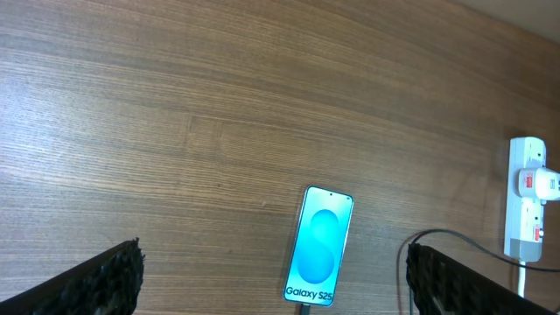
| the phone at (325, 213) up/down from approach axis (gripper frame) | down by 15.6 centimetres |
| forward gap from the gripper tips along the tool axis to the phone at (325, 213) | 23.0 centimetres |
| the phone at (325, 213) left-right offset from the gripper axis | right by 5.9 centimetres |
